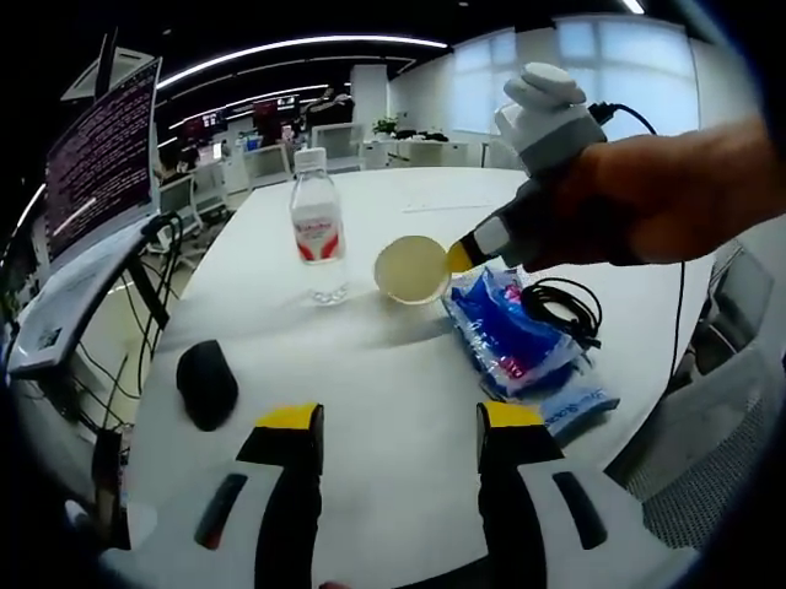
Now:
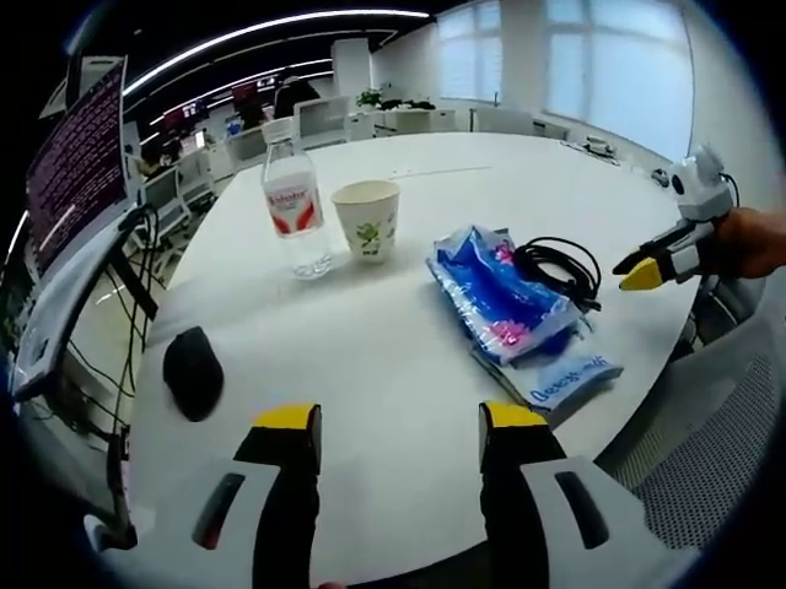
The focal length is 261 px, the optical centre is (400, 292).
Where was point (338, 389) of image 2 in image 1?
[353, 412]
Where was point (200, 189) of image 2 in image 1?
[213, 201]
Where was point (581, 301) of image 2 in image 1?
[583, 339]
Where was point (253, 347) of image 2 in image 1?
[270, 366]
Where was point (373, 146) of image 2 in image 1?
[391, 177]
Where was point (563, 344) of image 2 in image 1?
[564, 378]
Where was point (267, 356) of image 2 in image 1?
[283, 376]
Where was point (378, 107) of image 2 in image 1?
[393, 136]
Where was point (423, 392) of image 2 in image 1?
[433, 418]
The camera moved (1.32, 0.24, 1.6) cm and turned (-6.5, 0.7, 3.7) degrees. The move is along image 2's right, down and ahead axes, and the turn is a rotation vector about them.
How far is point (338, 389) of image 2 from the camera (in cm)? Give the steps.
In image 1: (353, 412)
Lens distortion: too large to triangulate
Depth by eye ≈ 18.4 cm
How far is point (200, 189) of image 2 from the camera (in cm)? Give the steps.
In image 1: (213, 201)
Lens distortion: too large to triangulate
Depth by eye ≈ 195.8 cm
